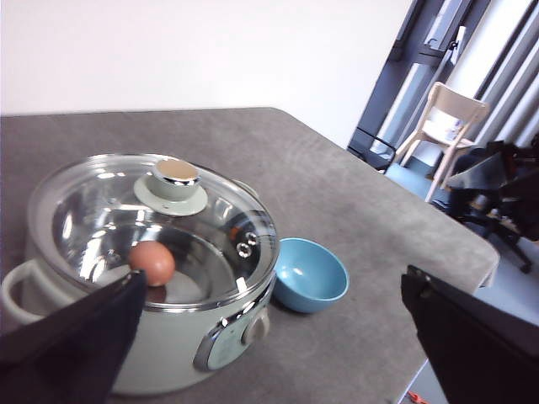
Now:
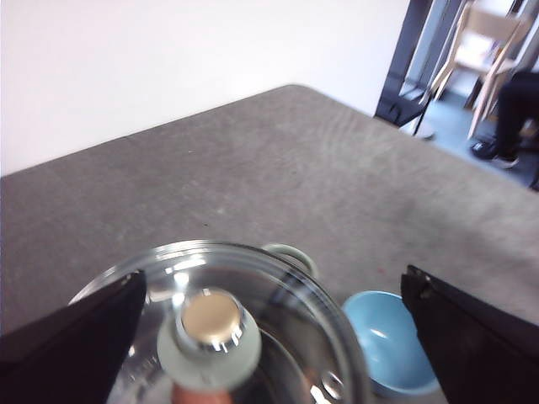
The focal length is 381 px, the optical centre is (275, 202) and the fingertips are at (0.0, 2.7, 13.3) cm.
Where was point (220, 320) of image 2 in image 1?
[182, 173]
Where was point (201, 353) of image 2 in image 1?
[166, 188]
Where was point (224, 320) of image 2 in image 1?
[185, 173]
